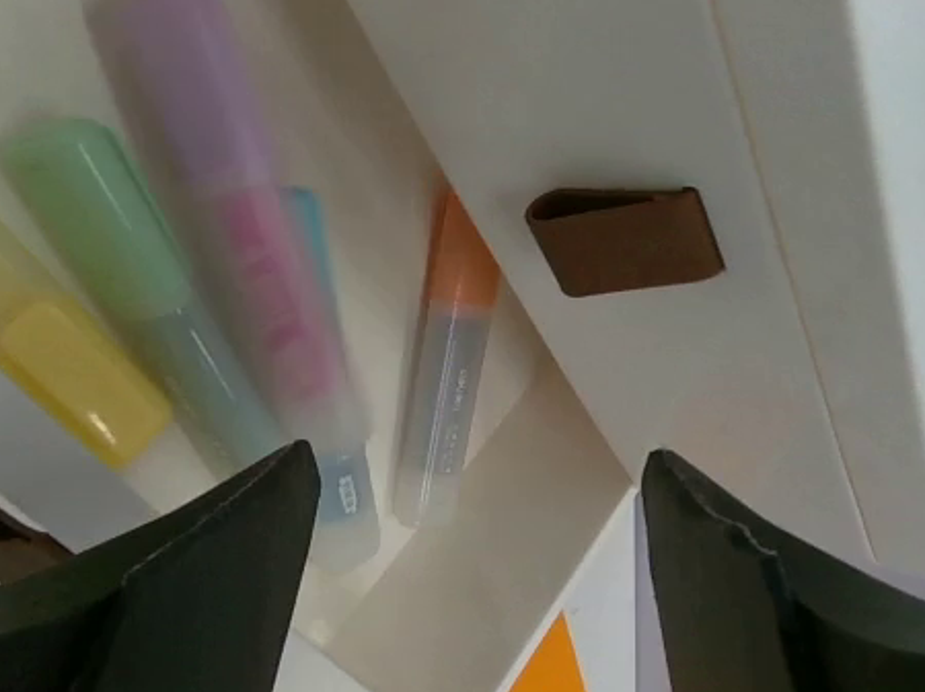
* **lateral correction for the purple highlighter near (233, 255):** left
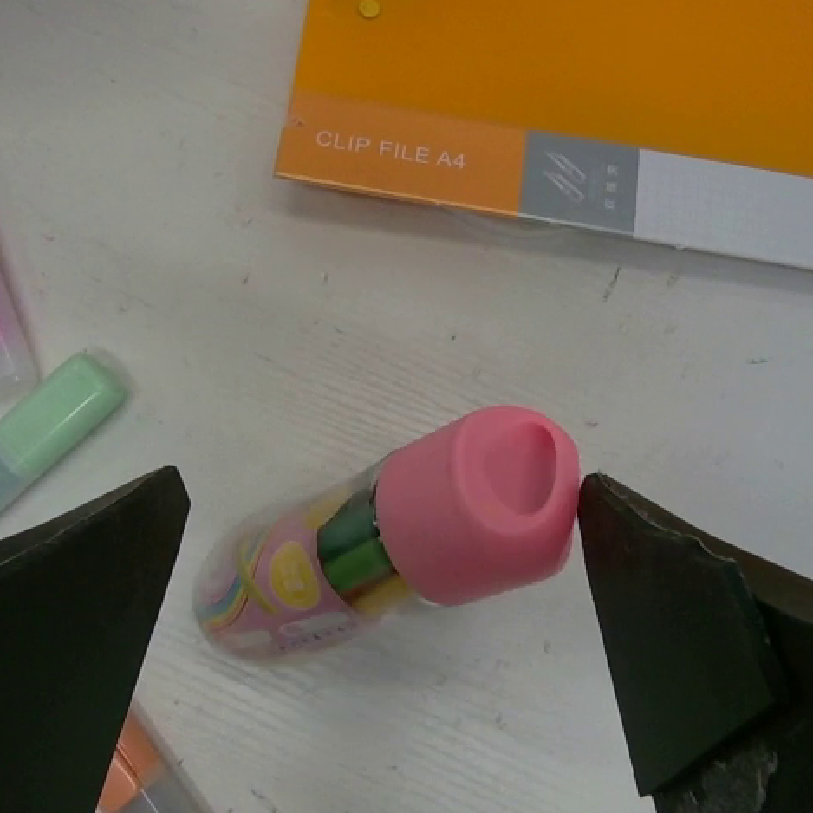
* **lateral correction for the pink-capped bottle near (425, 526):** right
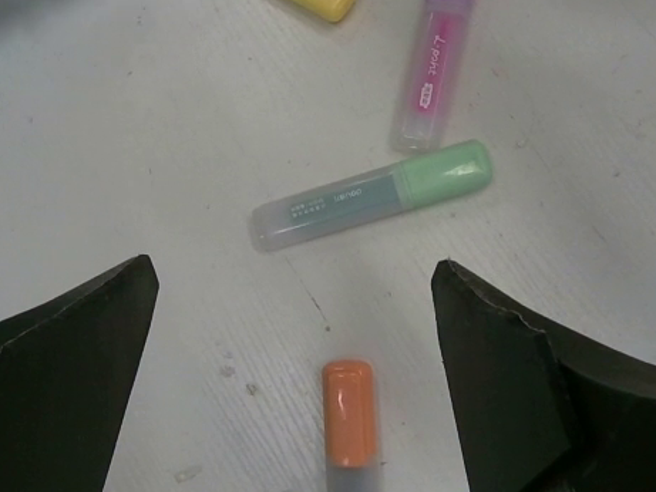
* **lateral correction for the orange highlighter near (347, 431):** right
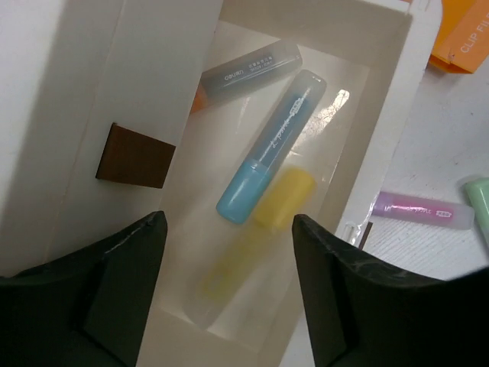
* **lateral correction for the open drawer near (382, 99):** right
